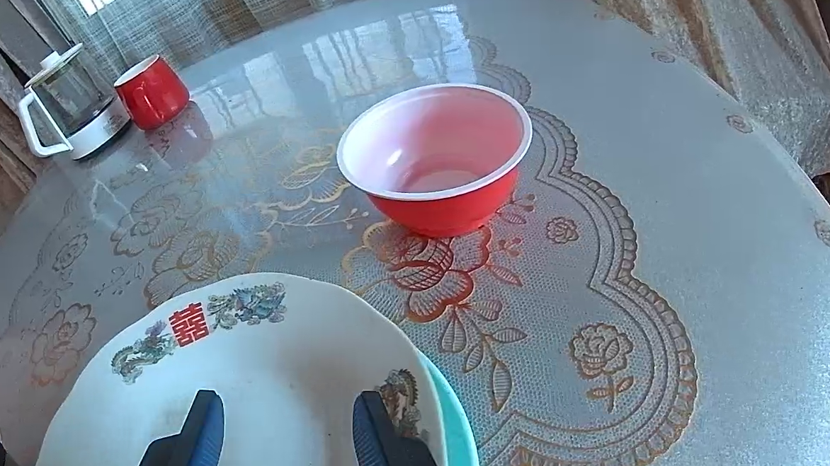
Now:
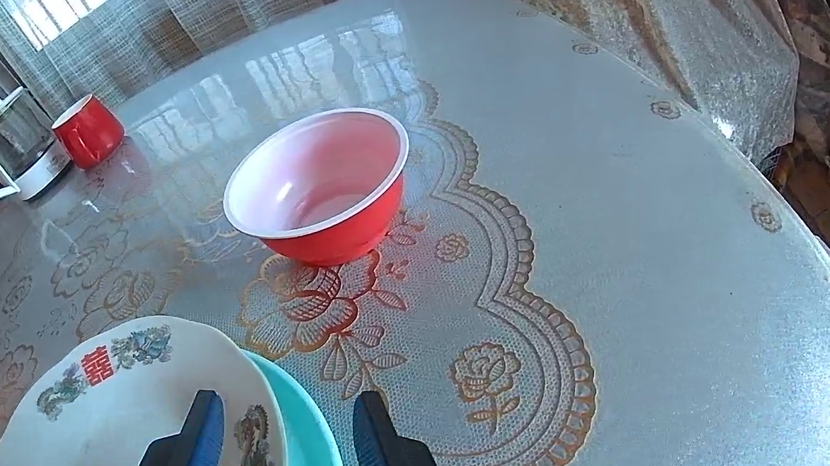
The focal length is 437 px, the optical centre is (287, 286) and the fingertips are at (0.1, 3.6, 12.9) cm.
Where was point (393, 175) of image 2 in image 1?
[522, 150]
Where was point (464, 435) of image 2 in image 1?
[584, 412]
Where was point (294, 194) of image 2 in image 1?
[402, 162]
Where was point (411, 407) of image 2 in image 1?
[534, 382]
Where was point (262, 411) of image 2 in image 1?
[409, 376]
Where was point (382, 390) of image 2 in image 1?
[504, 364]
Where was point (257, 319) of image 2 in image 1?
[364, 286]
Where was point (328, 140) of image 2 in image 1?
[438, 112]
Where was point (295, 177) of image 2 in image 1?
[404, 146]
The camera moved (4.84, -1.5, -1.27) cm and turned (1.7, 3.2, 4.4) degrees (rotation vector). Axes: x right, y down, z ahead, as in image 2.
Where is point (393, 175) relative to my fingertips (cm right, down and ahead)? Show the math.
Match in image 1: (522, 150)
Lens distortion: too large to triangulate
Depth by eye: about 20.9 cm
Right of the camera: about 5.3 cm
Down from the camera: about -5.5 cm
Offset = (right, down, depth) - fingertips = (5.3, -5.5, 20.9) - (0.1, 3.6, 12.9) = (5.2, -9.1, 8.0) cm
Between the fingers? no
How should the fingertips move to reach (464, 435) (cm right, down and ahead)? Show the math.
Match in image 1: (584, 412)
Lens distortion: too large to triangulate
Depth by eye: about 17.1 cm
Right of the camera: about 7.7 cm
Down from the camera: about 6.5 cm
Offset = (right, down, depth) - fingertips = (7.7, 6.5, 17.1) - (0.1, 3.6, 12.9) = (7.6, 2.9, 4.2) cm
Between the fingers? no
